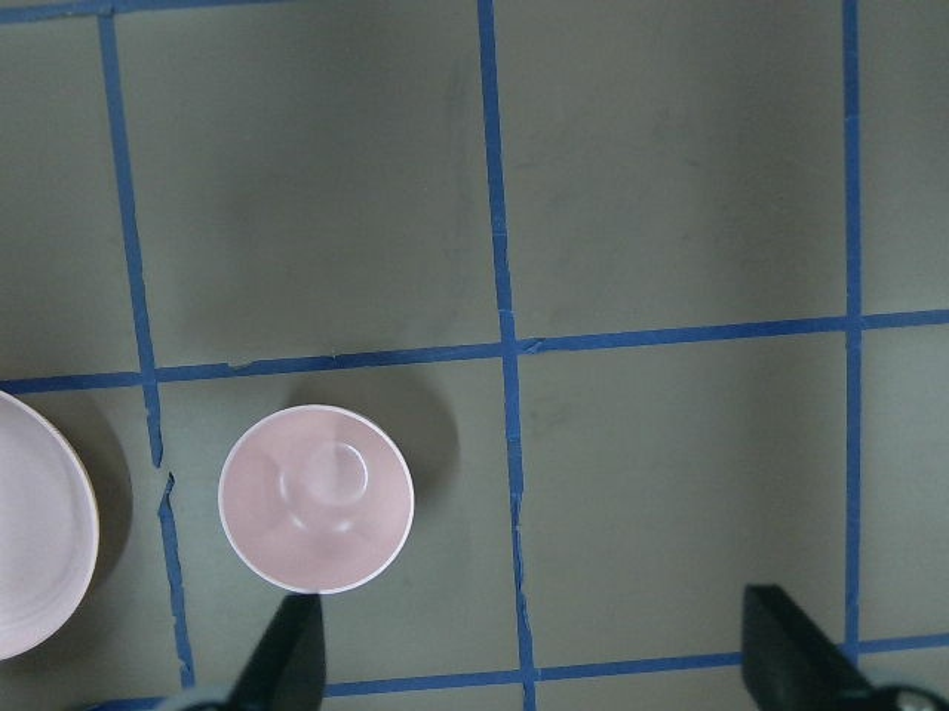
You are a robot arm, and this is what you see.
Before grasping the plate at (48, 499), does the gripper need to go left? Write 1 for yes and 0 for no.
1
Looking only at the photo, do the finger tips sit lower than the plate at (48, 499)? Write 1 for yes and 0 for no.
1
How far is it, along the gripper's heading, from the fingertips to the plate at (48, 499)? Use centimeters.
roughly 29.7cm
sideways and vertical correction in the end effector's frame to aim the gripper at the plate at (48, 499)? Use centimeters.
30.6cm left, then 7.1cm down
